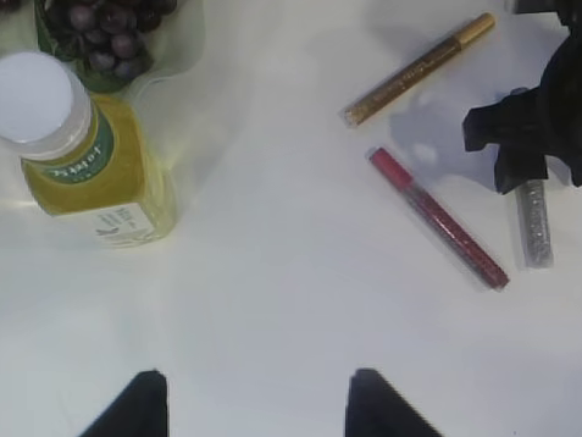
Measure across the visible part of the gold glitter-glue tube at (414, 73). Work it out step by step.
True size ~ 13.0 cm
Edges: (347, 120), (493, 18)
Size in the image = sqrt((493 - 347)**2 + (120 - 18)**2) = 178 px
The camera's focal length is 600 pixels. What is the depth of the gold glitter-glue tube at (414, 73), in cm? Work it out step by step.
Depth = focal length * true size / size in the image = 600 * 13.0 / 178 = 43.8 cm
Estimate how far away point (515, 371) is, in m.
0.420
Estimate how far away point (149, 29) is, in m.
0.441
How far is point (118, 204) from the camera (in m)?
0.311
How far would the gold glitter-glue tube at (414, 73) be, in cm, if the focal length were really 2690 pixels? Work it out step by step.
Depth = focal length * true size / size in the image = 2690 * 13.0 / 178 = 196.5 cm
